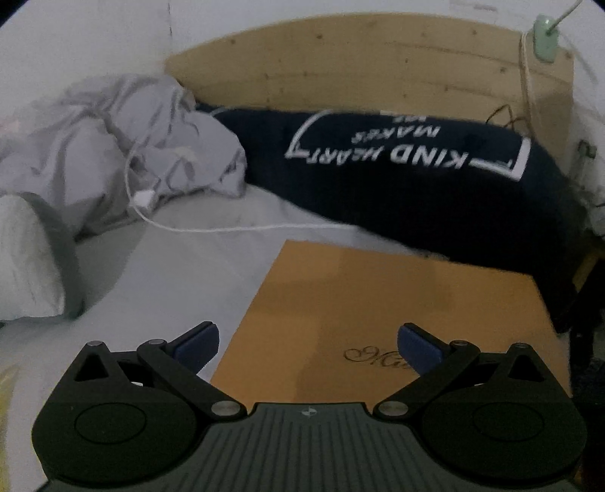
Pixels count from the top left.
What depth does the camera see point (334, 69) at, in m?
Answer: That's 0.626 m.
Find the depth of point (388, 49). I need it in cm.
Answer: The depth is 52.7 cm.
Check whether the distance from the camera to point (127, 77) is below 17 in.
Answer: no
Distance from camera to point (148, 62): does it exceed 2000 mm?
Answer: no
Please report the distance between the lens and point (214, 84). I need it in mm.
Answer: That's 832 mm.
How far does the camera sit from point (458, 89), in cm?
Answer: Depth: 49.6 cm.
